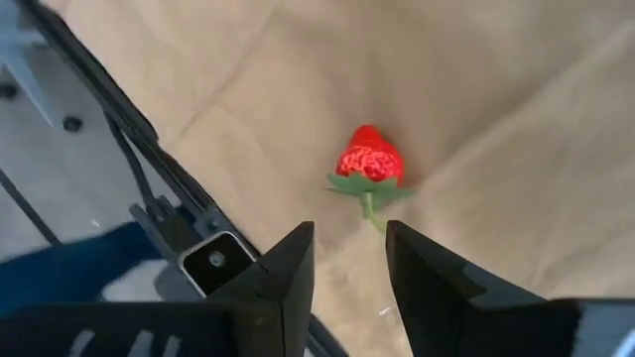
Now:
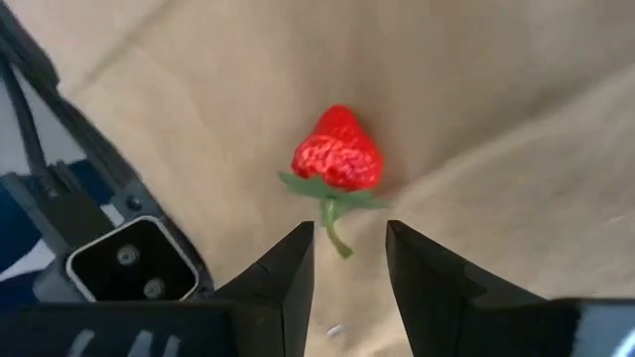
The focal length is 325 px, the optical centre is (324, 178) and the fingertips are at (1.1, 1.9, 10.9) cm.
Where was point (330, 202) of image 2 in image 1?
[368, 195]
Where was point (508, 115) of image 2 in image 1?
[494, 111]
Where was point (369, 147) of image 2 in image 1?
[392, 149]
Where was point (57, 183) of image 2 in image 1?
[162, 212]
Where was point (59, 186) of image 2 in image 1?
[163, 214]
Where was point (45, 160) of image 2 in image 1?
[152, 195]
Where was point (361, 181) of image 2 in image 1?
[389, 173]
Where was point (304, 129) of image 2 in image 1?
[340, 147]
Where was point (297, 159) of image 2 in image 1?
[339, 165]
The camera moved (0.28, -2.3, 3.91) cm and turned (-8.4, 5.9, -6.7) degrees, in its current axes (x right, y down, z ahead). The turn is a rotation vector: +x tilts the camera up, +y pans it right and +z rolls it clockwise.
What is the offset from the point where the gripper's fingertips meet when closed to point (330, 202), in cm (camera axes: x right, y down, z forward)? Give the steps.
Same point in image 1: (368, 195)
Lens distortion: small
With the camera's turn undone = (368, 195) rotated by (8.4, -5.9, 6.7) degrees = (335, 150)
Disparity in y = 150 - 202 = -52 px
Pixels from centre = 150 - 178 = -28 px
Depth = (focal length × move down - pixels from centre × move ahead) / disparity = (325 × (-2.3) - (-28) × 3.91) / (-52) = (-747.5 - (-109.48)) / (-52) = -638.02 / (-52) = 12.3 cm
Right of the camera = (x - centre x) × depth / focal length = (330 - 324) × 12.3 / 325 = 0.2 cm
Down from the camera = (y - centre y) × depth / focal length = (202 - 178) × 12.3 / 325 = 0.9 cm
From the fingertips = (right, down, depth) - fingertips = (0.2, 0.9, 12.3) - (1.1, 1.9, 10.9) = (-0.9, -1.0, 1.4) cm
Between the fingers? no
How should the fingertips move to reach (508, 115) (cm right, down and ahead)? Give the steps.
Same point in image 1: (494, 111)
Lens distortion: small
With the camera's turn undone = (494, 111) rotated by (8.4, -5.9, 6.7) degrees = (468, 83)
Disparity in x = 468 - 508 = -40 px
Pixels from centre = 468 - 324 = 144 px
Depth = (focal length × move right - pixels from centre × move ahead) / disparity = (325 × 0.28 - 144 × 3.91) / (-40) = (91 - 563.04) / (-40) = -472.04 / (-40) = 11.8 cm
Right of the camera = (x - centre x) × depth / focal length = (508 - 324) × 11.8 / 325 = 6.7 cm
Down from the camera = (y - centre y) × depth / focal length = (115 - 178) × 11.8 / 325 = -2.3 cm
From the fingertips = (right, down, depth) - fingertips = (6.7, -2.3, 11.8) - (1.1, 1.9, 10.9) = (5.6, -4.2, 0.9) cm
Between the fingers? no
